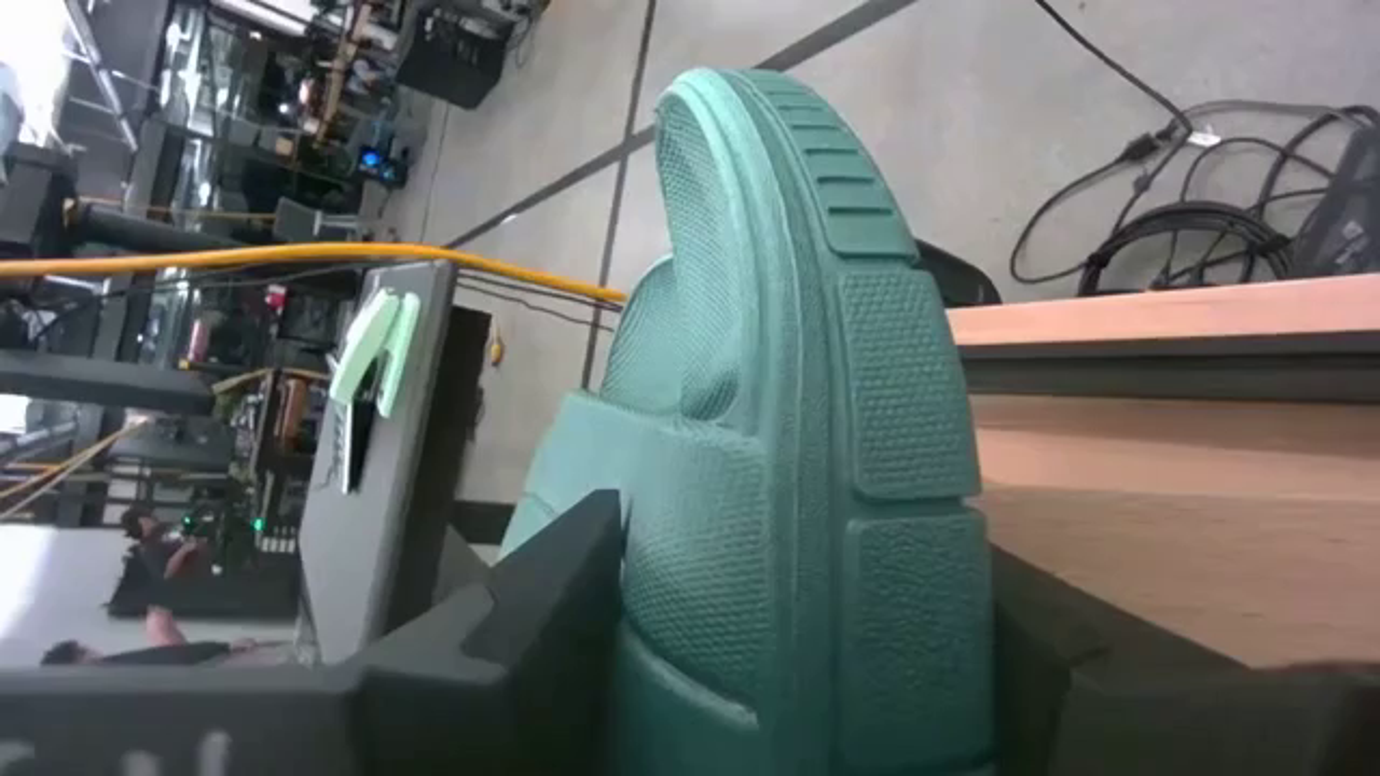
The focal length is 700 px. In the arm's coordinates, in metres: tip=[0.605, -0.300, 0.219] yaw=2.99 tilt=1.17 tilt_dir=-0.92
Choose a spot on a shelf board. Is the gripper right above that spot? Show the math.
Shelf board: pixel (1176, 451)
Spot straight below the gripper: (1327, 571)
Offset right in the picture ≈ -0.031 m
Offset up in the picture ≈ 0.044 m
Picture right, in the arm's axes = (cos(yaw), sin(yaw)) = (cos(2.99), sin(2.99)) = (-0.989, 0.151)
Picture up, in the arm's axes = (-sin(yaw), cos(yaw)) = (-0.151, -0.989)
Move = offset right × picture right + offset up × picture up = -0.031 × (-0.989, 0.151) + 0.044 × (-0.151, -0.989) = (0.024, -0.048) m
Goal = tip + move = (0.605, -0.300) + (0.024, -0.048) = (0.629, -0.348) m
Length of the move = √(0.024² + (-0.048)²) = 0.054 m
Lined up (within 0.02 m)? 0.054 ≥ 0.02, so no
